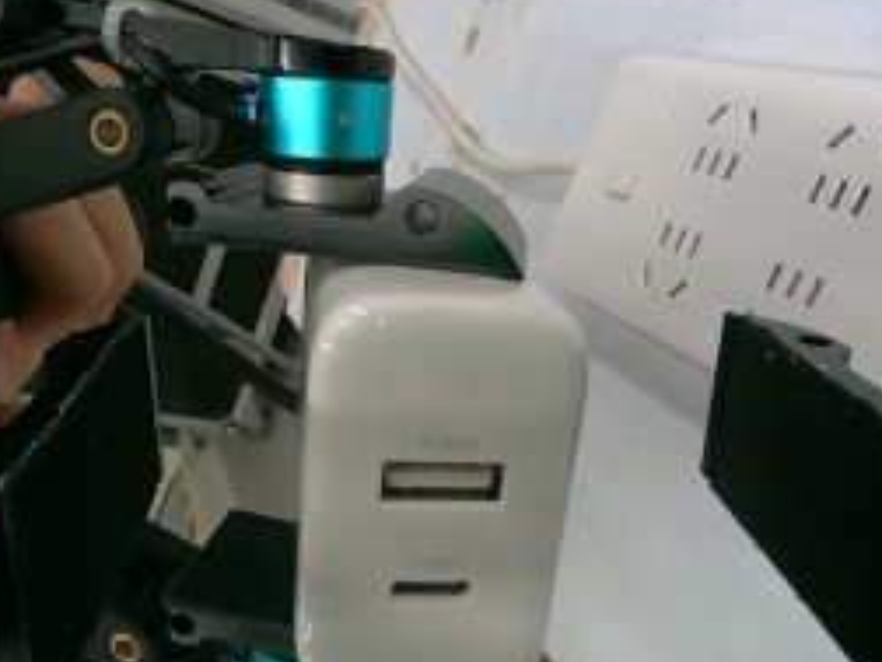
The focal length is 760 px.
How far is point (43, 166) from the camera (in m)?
0.077
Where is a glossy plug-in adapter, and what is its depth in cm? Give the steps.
Pixel: (442, 408)
Edges: (303, 482), (565, 492)
Span in the image = √((565 - 303)² + (492 - 482)²) = 262 px
Real span ≈ 2.2 cm
Distance from the camera = focal length · real span / span in the image = 760 · 2.2 / 262 = 6.4 cm
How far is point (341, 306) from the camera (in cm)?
6.1
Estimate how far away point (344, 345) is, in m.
0.061
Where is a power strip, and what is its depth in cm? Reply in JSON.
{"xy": [866, 208], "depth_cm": 18.8}
